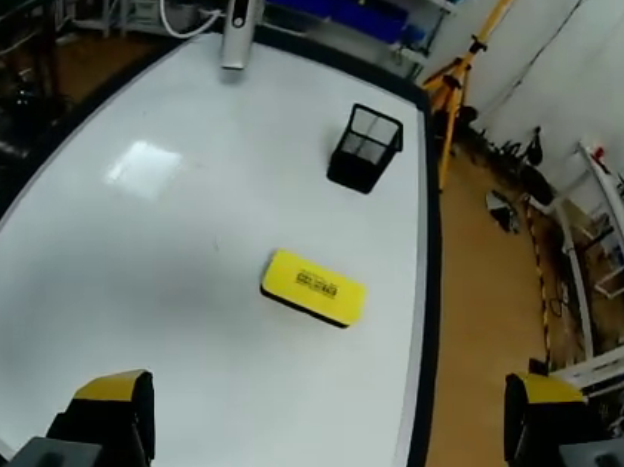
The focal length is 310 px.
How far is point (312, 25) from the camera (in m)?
1.902
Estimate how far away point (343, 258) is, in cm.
39.4
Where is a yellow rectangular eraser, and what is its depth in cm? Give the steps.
Position in the image: (297, 283)
Edge pixels: (267, 269), (362, 310)
Size in pixels = √((362 - 267)² + (310 - 269)²) = 103 px
Real size ≈ 11.2 cm
Distance from the camera = focal length × real size / size in pixels = 310 × 11.2 / 103 = 33.7 cm
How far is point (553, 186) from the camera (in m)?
2.601
